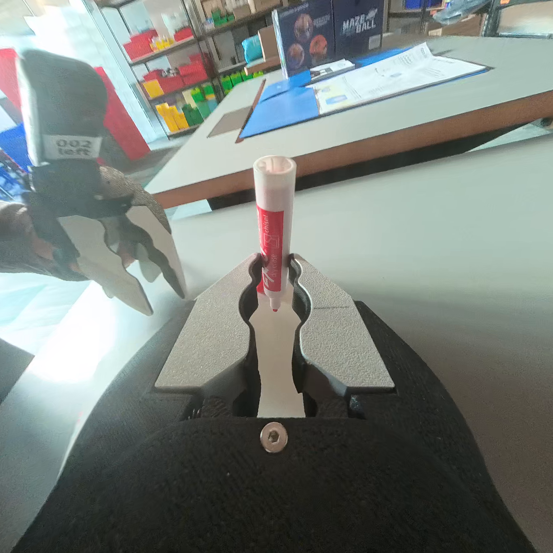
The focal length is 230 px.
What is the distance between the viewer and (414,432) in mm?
54

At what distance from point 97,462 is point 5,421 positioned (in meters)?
0.279

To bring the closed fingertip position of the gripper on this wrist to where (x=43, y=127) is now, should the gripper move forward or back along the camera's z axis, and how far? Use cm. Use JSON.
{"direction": "forward", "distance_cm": 1.9}

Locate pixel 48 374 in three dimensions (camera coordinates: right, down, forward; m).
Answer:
(-0.232, 0.100, 0.236)

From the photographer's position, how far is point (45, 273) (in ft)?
0.817

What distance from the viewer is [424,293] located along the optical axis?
19.4cm

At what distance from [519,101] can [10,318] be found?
2.659m

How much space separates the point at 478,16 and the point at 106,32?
17.078 ft

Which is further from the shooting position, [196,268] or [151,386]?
[196,268]

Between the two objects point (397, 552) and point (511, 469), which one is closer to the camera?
point (397, 552)

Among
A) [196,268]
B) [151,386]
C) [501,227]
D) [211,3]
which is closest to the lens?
[151,386]

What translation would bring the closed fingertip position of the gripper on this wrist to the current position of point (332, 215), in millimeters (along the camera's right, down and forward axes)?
(72, -64, 145)

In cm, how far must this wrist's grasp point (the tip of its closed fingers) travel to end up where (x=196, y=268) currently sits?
17.5

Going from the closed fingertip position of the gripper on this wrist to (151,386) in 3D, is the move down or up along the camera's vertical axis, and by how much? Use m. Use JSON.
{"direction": "down", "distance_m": 0.044}

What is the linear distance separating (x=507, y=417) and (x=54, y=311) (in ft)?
7.277

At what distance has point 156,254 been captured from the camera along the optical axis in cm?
20.8

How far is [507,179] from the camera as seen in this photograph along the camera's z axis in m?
0.261

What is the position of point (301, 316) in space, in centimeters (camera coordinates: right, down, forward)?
(1.1, 1.9, 10.7)

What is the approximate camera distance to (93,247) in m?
0.180

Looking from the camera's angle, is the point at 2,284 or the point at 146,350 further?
the point at 2,284

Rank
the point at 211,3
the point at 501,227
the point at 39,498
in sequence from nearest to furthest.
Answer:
the point at 39,498 < the point at 501,227 < the point at 211,3

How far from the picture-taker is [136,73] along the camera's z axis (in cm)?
402.7

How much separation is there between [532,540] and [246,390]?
155 mm

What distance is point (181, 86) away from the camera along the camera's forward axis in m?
3.910

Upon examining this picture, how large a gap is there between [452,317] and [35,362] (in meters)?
0.408

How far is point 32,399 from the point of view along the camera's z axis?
220mm

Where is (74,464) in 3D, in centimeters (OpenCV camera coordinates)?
(-4.3, 4.0, 4.9)
